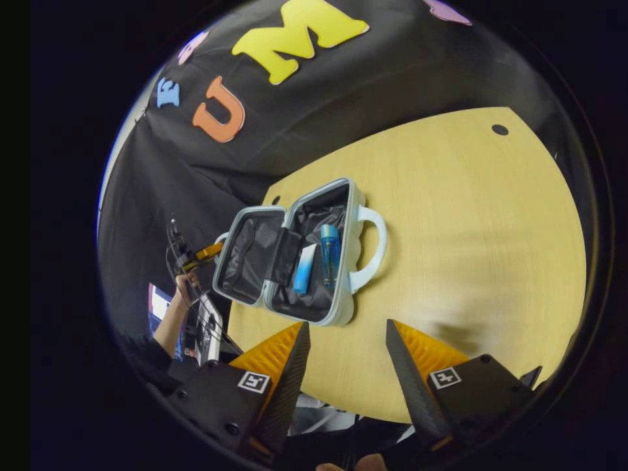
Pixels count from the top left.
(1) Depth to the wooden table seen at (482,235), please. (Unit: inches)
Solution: 9.6 in
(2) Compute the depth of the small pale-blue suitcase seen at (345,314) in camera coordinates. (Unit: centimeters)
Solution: 31.9 cm
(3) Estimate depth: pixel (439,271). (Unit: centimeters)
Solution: 28.0 cm
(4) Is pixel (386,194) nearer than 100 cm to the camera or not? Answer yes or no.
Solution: yes
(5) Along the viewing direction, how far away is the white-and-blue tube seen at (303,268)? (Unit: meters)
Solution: 0.472 m
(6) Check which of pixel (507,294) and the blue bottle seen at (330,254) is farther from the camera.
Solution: the blue bottle seen at (330,254)
